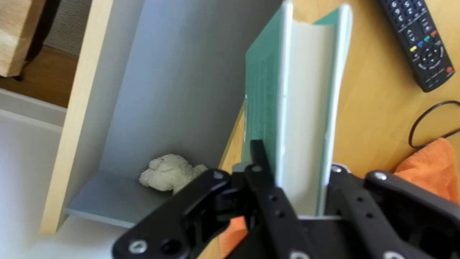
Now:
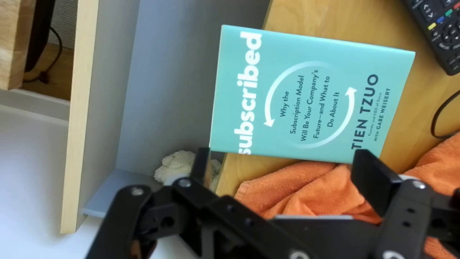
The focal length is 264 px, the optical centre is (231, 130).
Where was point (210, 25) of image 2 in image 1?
[209, 32]
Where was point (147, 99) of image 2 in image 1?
[140, 100]
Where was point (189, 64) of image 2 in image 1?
[185, 69]
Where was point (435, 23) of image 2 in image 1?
[415, 46]
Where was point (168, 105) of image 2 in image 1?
[161, 108]
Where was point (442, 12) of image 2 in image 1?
[422, 37]
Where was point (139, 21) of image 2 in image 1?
[140, 23]
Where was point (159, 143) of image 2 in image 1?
[147, 146]
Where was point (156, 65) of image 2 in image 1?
[152, 68]
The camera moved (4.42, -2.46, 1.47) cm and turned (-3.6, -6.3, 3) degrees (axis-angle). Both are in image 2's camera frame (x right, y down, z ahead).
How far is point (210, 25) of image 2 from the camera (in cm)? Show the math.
Match in image 1: (209, 32)
Lens distortion: small
With the camera's turn undone = (209, 32) rotated by (3.6, 6.3, -3) degrees = (232, 14)
Disparity in x = 232 - 210 = 22 px
Pixels from centre = 232 - 231 = 1 px
Depth = (focal length * move right - pixels from centre * move ahead) / disparity = (264 * 4.42 - 1 * 1.47) / 22 = (1166.88 - 1.47) / 22 = 1165.41 / 22 = 53.0 cm
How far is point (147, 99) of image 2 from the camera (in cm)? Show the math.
Match in image 1: (140, 100)
Lens distortion: small
With the camera's turn undone = (140, 100) rotated by (3.6, 6.3, -3) degrees = (169, 88)
Disparity in x = 169 - 147 = 22 px
Pixels from centre = 169 - 231 = -62 px
Depth = (focal length * move right - pixels from centre * move ahead) / disparity = (264 * 4.42 - (-62) * 1.47) / 22 = (1166.88 - (-91.14)) / 22 = 1258.02 / 22 = 57.2 cm
